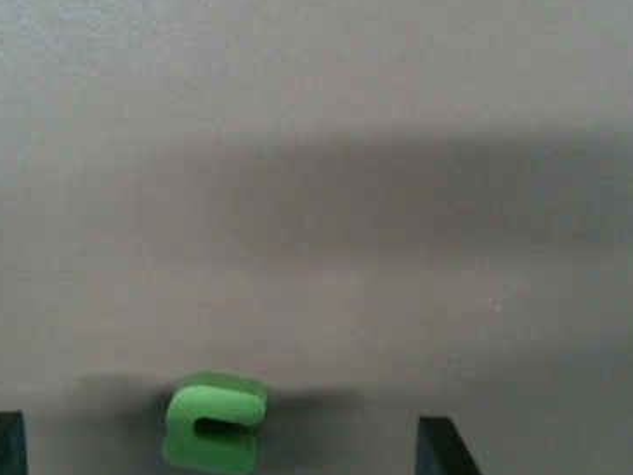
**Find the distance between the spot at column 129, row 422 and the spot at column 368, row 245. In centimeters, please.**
Around 7.8 centimeters.

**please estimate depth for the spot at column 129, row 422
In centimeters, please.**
Around 17.8 centimeters.

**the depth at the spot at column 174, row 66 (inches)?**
Around 6.2 inches.

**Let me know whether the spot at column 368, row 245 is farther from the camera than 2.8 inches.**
Yes.

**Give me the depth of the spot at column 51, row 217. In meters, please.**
Around 0.165 meters.

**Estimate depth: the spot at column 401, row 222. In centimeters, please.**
Around 16.7 centimeters.

